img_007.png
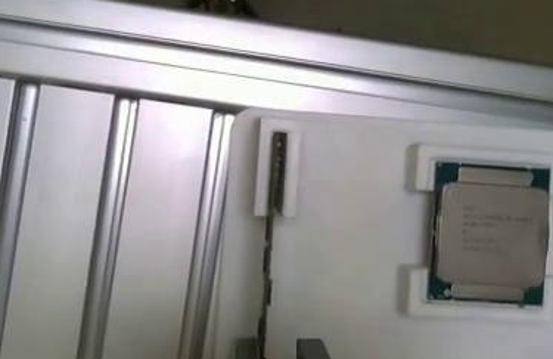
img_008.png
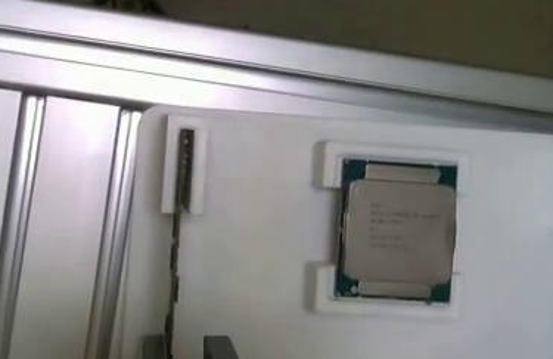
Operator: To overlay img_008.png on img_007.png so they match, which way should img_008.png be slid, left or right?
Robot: right
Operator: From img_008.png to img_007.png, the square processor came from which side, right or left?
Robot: left
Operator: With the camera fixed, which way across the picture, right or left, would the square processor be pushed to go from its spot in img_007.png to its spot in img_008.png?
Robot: left
